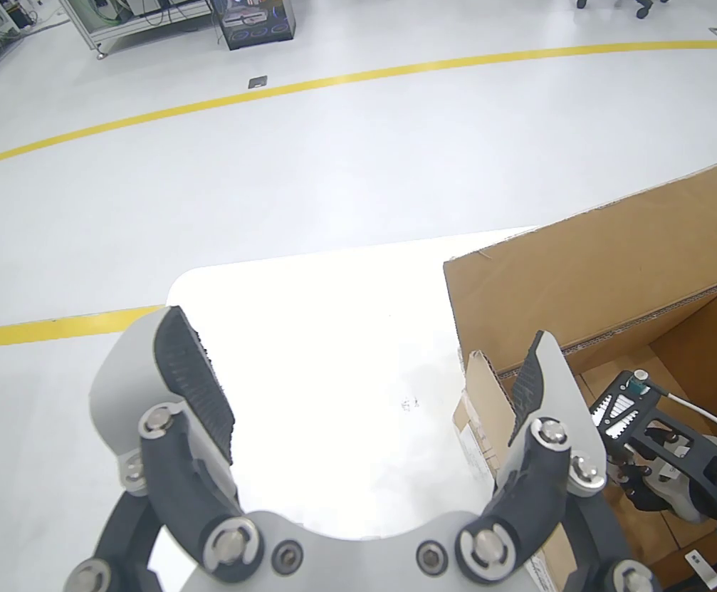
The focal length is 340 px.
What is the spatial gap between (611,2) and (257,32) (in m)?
2.481

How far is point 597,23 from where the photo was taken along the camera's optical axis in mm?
2127

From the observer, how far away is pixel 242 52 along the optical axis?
233.1cm

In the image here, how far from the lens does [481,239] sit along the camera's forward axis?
589 mm

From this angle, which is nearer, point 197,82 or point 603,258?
point 603,258

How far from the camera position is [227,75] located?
219.5 cm

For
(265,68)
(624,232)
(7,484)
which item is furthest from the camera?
(265,68)

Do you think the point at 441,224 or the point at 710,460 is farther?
the point at 441,224

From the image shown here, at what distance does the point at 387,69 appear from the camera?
202.8 centimetres

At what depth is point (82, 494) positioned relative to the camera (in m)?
1.011

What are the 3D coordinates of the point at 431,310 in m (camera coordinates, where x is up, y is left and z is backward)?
(-0.022, -0.114, -0.525)

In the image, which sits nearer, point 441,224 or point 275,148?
point 441,224

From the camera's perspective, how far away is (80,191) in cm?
178.6

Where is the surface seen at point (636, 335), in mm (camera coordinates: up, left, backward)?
(-44, -313, -364)

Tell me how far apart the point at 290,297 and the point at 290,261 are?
73 mm

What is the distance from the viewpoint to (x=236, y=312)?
56.7cm

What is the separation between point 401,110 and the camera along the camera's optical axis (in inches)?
71.30

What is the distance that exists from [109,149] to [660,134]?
9.423ft

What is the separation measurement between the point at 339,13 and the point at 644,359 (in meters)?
2.994

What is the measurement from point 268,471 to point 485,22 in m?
2.867

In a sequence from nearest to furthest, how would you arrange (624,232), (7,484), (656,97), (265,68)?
1. (624,232)
2. (7,484)
3. (656,97)
4. (265,68)

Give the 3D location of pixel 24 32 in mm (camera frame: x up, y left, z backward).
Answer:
(2650, 3340, -3202)

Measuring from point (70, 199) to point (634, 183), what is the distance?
8.861 feet
